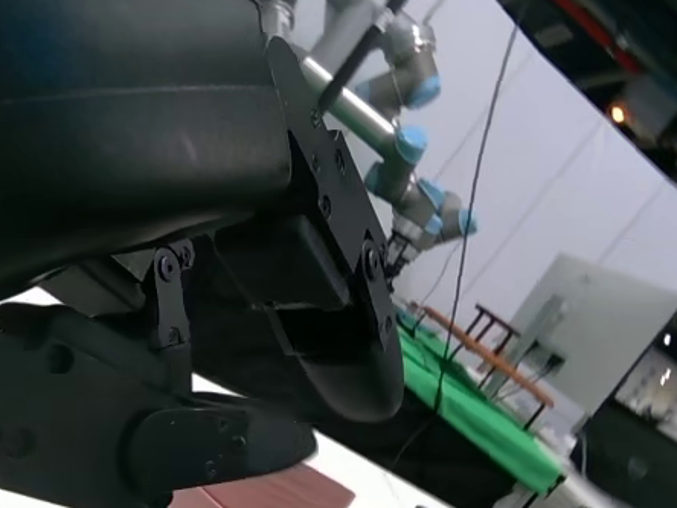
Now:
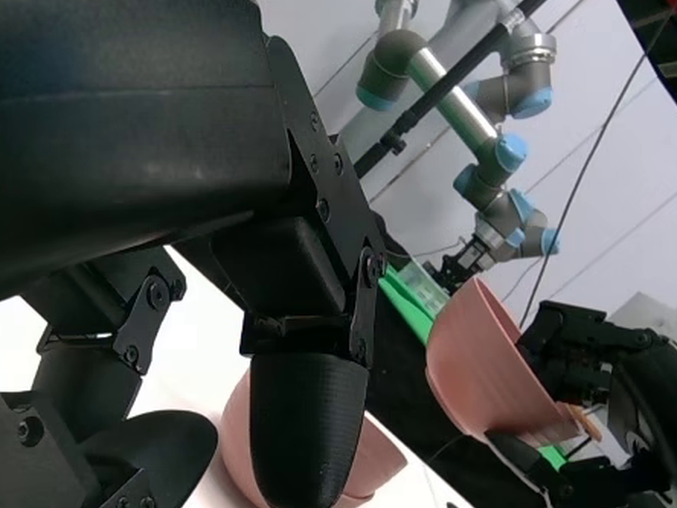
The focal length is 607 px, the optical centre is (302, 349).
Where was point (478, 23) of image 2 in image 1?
[354, 26]
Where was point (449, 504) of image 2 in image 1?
[417, 507]
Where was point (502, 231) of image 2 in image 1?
[419, 221]
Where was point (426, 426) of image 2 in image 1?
[382, 429]
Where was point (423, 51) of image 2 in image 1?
[306, 60]
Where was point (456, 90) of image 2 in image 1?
[346, 93]
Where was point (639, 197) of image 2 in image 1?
[542, 163]
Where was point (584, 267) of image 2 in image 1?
[505, 240]
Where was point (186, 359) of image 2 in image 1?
hidden
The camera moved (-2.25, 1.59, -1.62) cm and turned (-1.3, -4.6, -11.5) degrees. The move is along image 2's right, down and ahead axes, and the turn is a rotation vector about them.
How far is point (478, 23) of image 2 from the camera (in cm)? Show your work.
Match in image 1: (354, 26)
Lens distortion: small
Without the rotation = (354, 26) rotated by (1.3, 4.6, 11.5) degrees = (471, 26)
Disparity in x = 471 − 478 = -7 px, too small to triangulate
Depth ≈ 164.9 cm
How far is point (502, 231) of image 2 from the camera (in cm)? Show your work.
Match in image 1: (419, 221)
Lens distortion: small
Without the rotation = (419, 221) rotated by (1.3, 4.6, 11.5) degrees = (496, 235)
Disparity in x = 496 − 502 = -6 px, too small to triangulate
Depth ≈ 143.7 cm
